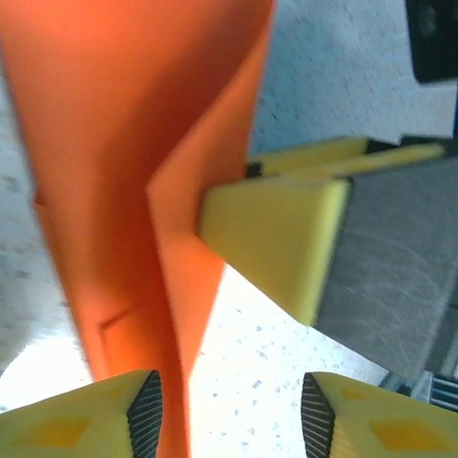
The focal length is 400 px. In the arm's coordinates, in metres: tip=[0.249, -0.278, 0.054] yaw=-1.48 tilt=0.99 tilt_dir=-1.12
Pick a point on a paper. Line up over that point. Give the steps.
Paper: pixel (134, 174)
Spot straight below the gripper: (116, 346)
Offset right in the image ≈ 0.009 m
Offset up in the image ≈ 0.050 m
Image right, in the arm's axes = (cos(yaw), sin(yaw)) = (cos(-1.48), sin(-1.48)) = (0.091, -0.996)
Image up, in the arm's axes = (-sin(yaw), cos(yaw)) = (0.996, 0.091)
Move = offset right × image right + offset up × image up = 0.009 × (0.091, -0.996) + 0.050 × (0.996, 0.091) = (0.051, -0.004) m
New position = tip + move = (0.249, -0.278) + (0.051, -0.004) = (0.300, -0.282) m
Distance to move = √(0.051² + (-0.004)²) = 0.051 m
Already lined up (within 0.02 m)? 0.051 ≥ 0.02, so no
